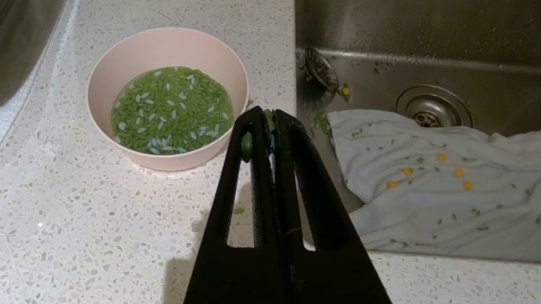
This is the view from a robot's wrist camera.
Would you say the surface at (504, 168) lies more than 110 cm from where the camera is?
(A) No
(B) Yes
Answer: A
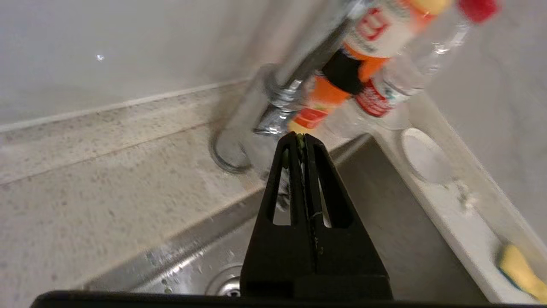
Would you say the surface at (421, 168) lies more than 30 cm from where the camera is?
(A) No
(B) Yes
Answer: B
